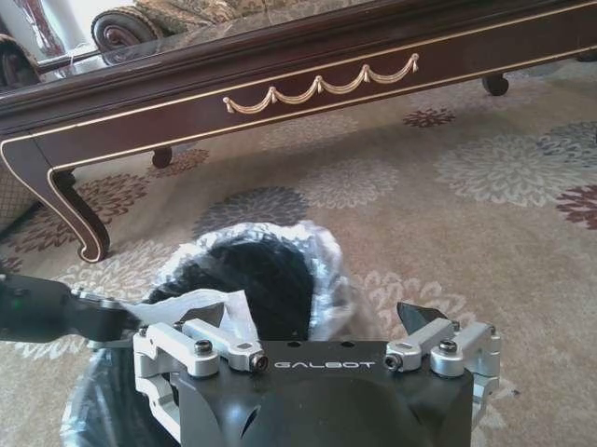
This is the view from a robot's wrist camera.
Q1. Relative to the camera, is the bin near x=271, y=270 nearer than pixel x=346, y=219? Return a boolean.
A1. True

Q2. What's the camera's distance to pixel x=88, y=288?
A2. It's 40.6 inches away.

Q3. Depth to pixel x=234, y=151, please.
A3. Close to 66.6 inches.

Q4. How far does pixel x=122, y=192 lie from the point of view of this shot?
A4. It's about 62.1 inches away.

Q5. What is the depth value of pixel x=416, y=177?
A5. Depth: 44.8 inches.

